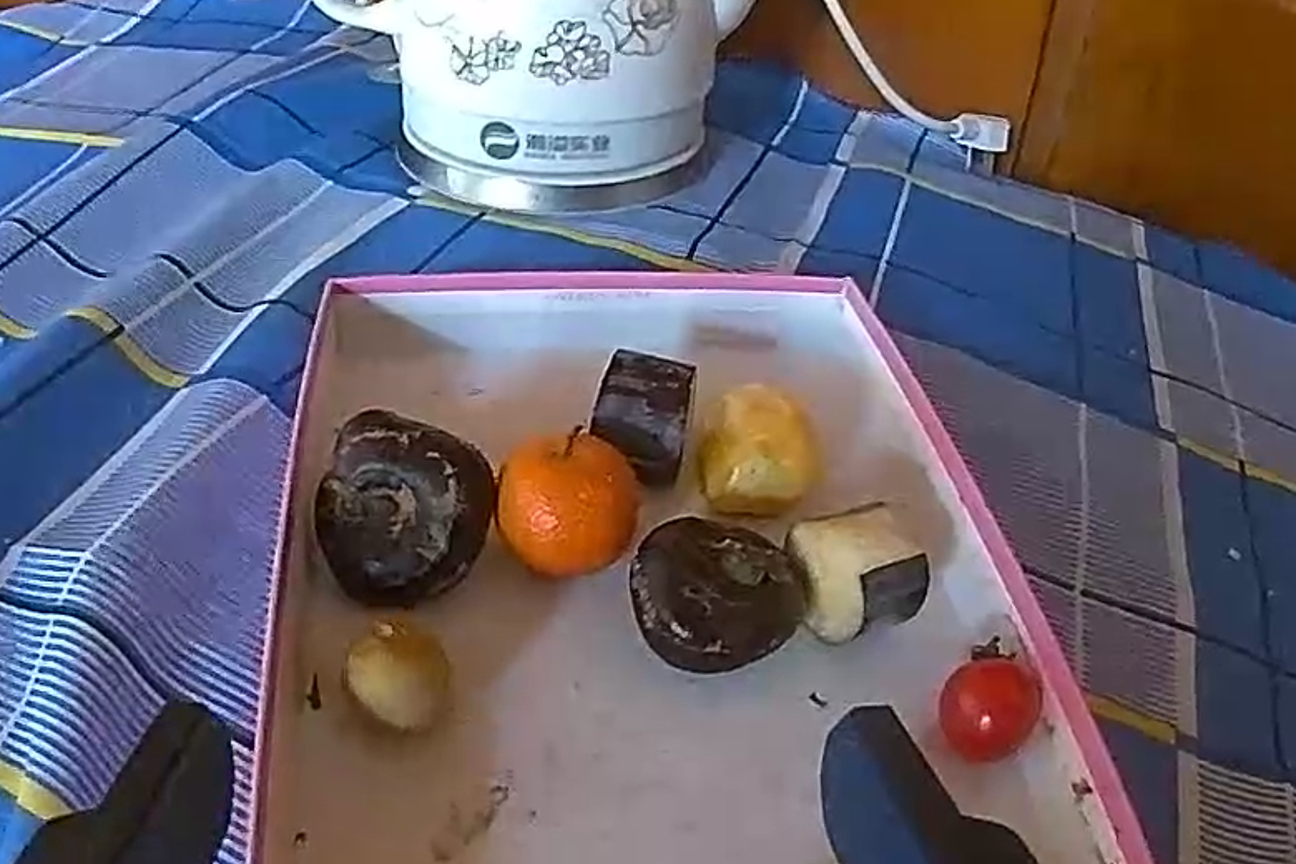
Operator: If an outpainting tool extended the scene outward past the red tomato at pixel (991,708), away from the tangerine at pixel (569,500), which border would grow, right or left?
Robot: right
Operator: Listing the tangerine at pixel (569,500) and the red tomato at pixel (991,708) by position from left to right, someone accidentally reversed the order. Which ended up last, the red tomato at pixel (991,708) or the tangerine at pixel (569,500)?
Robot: the tangerine
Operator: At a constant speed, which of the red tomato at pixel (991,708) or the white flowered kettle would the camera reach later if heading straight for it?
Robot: the white flowered kettle
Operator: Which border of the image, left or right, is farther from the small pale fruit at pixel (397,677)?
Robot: right
